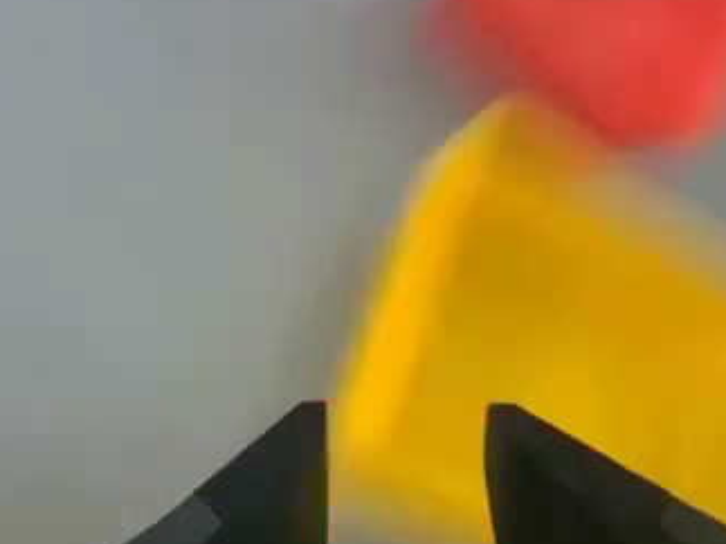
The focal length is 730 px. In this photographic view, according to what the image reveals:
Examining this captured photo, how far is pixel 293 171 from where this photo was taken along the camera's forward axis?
26.6 cm

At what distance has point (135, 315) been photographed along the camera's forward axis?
0.231 m

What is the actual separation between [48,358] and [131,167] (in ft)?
0.222

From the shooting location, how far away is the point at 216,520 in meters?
0.067

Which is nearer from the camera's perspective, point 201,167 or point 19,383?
point 19,383

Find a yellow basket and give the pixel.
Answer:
(563,345)

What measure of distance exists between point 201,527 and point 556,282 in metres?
0.216

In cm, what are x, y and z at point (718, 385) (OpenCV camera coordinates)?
(13.0, 4.2, 26.8)

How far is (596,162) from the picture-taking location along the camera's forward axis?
0.954 feet

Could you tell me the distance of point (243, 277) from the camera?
0.250m

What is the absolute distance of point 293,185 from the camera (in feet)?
0.870

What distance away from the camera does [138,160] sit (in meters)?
0.242

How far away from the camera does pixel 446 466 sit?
25.4cm

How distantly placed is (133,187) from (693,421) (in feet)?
0.708

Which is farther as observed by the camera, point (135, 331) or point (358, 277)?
point (358, 277)

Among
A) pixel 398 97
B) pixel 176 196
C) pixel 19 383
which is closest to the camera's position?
pixel 19 383

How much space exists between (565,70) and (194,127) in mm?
130

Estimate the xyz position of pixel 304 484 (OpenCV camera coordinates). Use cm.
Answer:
(-0.6, 2.3, 7.9)
